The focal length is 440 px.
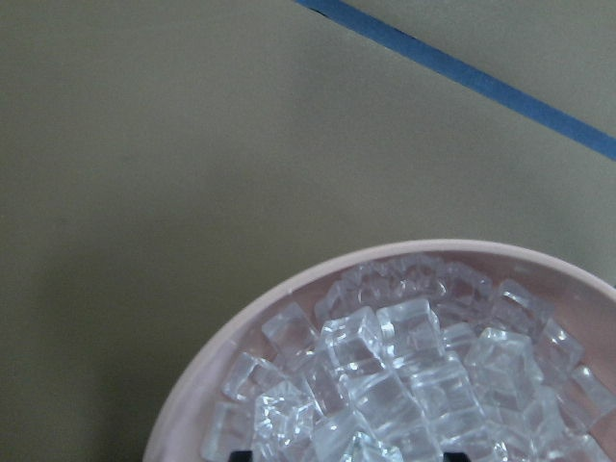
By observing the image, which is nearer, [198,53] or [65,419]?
[198,53]

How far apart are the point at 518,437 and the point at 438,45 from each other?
7.38 inches

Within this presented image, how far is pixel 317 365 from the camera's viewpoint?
0.190m

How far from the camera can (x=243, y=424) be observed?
19.3cm

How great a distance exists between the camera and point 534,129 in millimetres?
232

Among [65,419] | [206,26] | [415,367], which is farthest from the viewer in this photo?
[65,419]

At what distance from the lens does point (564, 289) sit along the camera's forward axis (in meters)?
0.159

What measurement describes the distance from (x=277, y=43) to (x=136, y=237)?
0.124m

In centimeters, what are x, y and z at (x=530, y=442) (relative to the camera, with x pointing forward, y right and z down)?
(19.2, 9.6, 9.2)

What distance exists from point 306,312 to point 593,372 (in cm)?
12.4

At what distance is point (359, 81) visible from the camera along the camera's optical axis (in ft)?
0.743

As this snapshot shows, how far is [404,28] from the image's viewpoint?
224mm

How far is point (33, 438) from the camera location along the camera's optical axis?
0.248 metres

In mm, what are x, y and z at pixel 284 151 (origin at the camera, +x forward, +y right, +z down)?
(230, -13, -40)

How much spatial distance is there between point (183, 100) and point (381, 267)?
130mm

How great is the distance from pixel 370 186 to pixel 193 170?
3.62 inches

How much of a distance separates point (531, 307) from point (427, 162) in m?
0.088

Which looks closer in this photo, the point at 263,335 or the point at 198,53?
the point at 263,335

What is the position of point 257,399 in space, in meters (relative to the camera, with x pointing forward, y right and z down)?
(0.187, -0.022, 0.072)

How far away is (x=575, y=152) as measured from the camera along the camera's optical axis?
0.234m

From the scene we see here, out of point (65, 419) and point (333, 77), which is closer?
point (333, 77)

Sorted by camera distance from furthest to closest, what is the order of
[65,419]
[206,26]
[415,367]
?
[65,419], [206,26], [415,367]

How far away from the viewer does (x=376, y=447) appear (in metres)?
0.184
